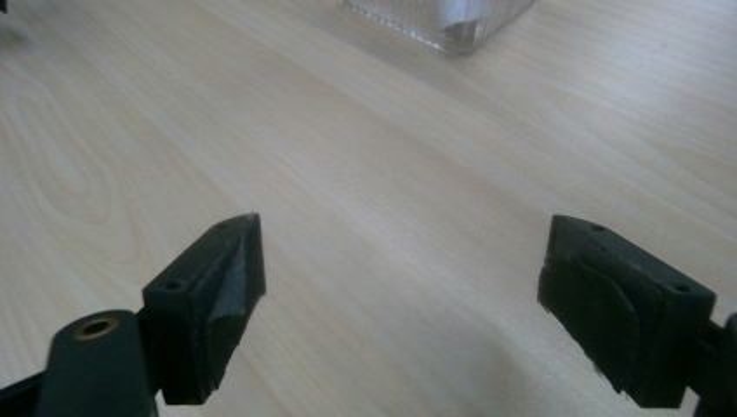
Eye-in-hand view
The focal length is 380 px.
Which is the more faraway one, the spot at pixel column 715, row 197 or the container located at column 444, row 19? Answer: the container located at column 444, row 19
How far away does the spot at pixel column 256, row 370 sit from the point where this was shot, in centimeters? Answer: Looks like 13.3cm.
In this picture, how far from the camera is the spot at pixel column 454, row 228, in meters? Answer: Close to 0.154m.
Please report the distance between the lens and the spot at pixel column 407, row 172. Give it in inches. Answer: Roughly 6.7in.
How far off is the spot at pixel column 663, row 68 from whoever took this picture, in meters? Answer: 0.189m or so.
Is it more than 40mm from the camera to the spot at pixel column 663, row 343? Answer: yes
